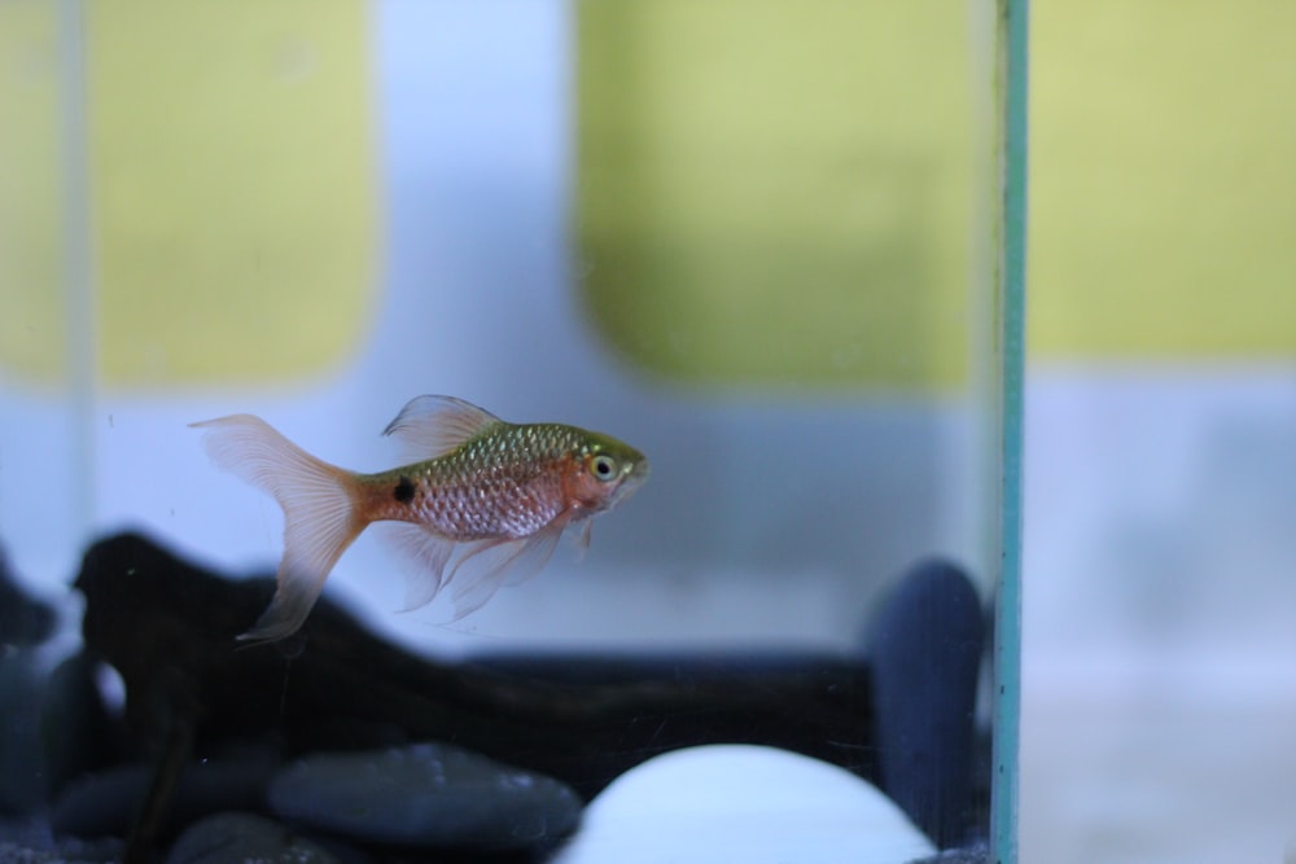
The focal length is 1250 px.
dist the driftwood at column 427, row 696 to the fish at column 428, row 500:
40 mm
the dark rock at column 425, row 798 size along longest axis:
47 mm
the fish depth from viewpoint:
173 mm
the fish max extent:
60 mm
